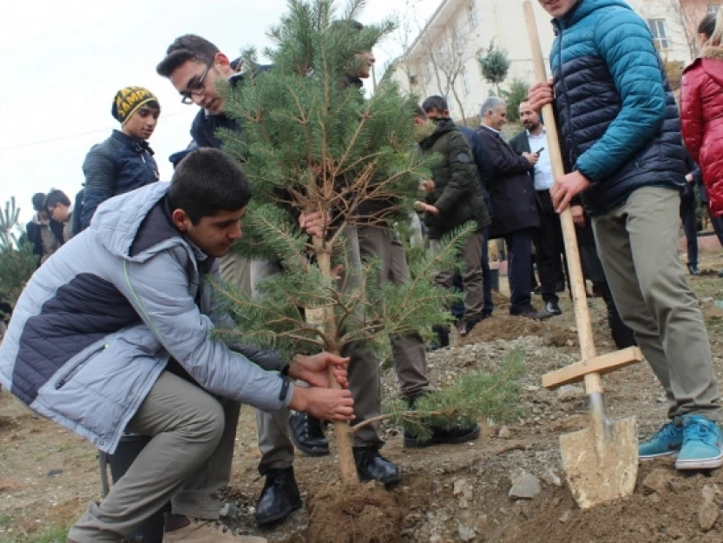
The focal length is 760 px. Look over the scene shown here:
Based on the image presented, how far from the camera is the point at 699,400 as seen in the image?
2733 mm

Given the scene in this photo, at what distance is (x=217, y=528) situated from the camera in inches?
117

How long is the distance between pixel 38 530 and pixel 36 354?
1286 millimetres

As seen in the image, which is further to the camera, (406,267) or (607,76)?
(406,267)

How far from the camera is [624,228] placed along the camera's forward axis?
119 inches

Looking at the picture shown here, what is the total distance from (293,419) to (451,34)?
26965 mm

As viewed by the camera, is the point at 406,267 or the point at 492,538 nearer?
the point at 492,538

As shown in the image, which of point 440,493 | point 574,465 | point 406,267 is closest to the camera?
point 574,465

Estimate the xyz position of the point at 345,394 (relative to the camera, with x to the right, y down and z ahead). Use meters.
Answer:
(-0.06, 0.46, 2.83)

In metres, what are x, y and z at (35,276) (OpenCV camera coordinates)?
(-1.23, 0.02, 2.90)

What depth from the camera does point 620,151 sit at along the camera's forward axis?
2.77 meters

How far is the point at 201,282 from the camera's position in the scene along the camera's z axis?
116 inches

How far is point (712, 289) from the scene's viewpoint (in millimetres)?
7732

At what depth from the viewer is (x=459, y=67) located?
25.9m

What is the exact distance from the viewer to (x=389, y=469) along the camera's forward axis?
321 cm

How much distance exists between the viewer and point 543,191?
785cm

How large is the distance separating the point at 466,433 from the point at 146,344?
1859mm

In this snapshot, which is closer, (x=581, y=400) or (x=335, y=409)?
(x=335, y=409)

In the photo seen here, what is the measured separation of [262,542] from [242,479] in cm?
88

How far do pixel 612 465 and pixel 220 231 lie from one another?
1.62 meters

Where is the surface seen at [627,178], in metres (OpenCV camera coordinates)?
(1.01, -0.35, 2.84)

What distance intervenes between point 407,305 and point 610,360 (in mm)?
767

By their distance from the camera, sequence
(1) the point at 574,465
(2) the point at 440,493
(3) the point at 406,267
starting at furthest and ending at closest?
(3) the point at 406,267 → (2) the point at 440,493 → (1) the point at 574,465
